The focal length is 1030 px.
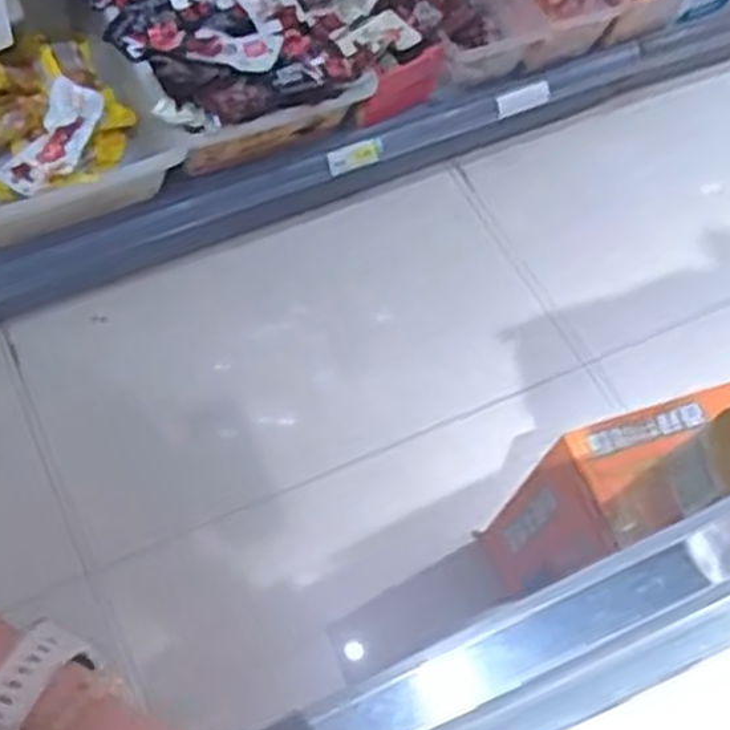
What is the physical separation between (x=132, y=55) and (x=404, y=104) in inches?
15.75

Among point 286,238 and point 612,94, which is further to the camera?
point 612,94

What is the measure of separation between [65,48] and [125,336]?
1.434 feet

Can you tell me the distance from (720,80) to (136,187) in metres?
1.084

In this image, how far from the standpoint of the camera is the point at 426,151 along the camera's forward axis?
1603 mm

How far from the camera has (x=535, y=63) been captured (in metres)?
1.564

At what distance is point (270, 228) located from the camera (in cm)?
158.0

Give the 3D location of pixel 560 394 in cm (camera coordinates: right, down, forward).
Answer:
(27.4, 3.8, 155.5)

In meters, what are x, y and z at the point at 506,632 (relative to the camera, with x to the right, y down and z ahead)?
(0.069, 0.134, 0.556)

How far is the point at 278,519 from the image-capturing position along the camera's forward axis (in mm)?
1410

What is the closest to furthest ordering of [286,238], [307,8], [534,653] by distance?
1. [534,653]
2. [307,8]
3. [286,238]

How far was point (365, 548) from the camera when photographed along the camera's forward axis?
141.4 centimetres

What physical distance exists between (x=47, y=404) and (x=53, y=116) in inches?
16.29

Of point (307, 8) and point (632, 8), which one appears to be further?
point (632, 8)

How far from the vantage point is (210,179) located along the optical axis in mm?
1422

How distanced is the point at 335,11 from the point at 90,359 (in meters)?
0.609

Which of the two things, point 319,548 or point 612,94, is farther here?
point 612,94

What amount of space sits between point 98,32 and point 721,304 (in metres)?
1.019

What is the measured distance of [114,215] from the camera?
1392 mm

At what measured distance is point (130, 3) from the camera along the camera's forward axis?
4.616 feet

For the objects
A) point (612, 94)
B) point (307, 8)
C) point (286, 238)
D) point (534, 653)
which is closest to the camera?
point (534, 653)

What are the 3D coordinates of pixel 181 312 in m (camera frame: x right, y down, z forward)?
(-0.275, -0.079, 1.515)

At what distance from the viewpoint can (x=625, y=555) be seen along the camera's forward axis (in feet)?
1.860
